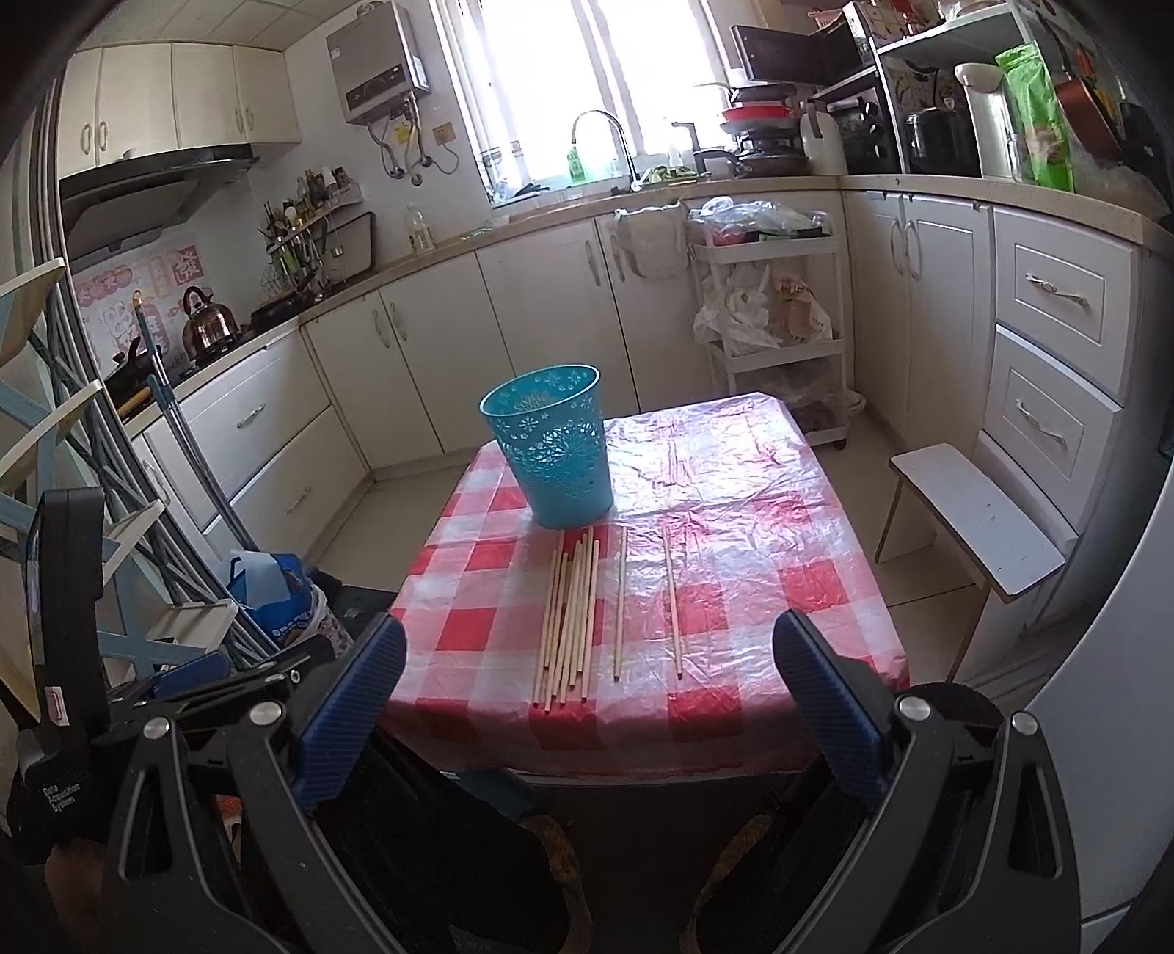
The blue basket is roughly 10.8 cm across.
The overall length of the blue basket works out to 19.1 cm.
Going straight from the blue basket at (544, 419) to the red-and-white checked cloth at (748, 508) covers 23.7 cm.
